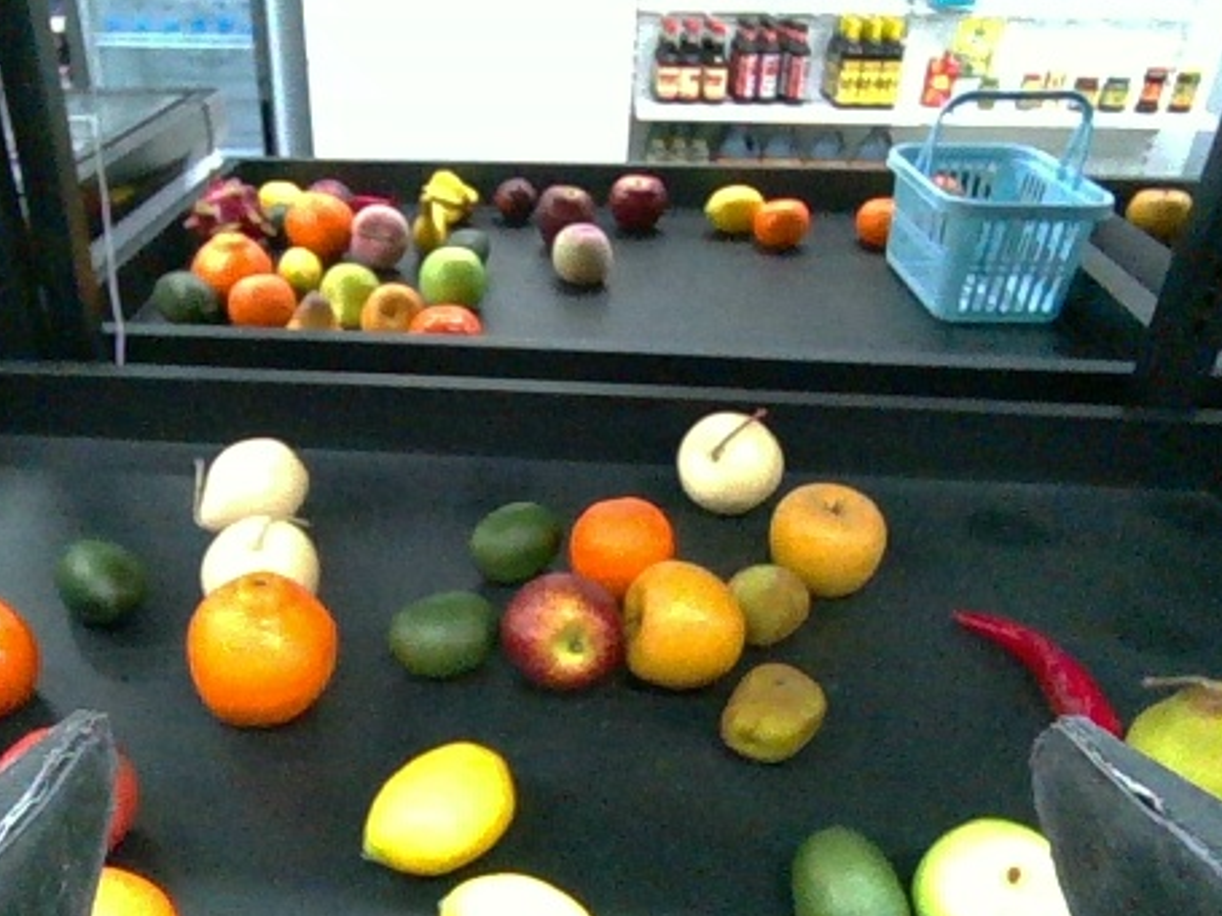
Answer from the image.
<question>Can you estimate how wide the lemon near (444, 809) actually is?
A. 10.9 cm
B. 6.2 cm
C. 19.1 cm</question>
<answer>B</answer>
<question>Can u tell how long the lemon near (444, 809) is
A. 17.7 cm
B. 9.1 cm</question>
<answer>B</answer>
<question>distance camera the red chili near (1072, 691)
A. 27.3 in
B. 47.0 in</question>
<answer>A</answer>
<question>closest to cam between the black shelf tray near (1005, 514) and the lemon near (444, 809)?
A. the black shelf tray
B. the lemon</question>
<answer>B</answer>
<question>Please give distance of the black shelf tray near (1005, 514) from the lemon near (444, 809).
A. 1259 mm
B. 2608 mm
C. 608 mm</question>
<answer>C</answer>
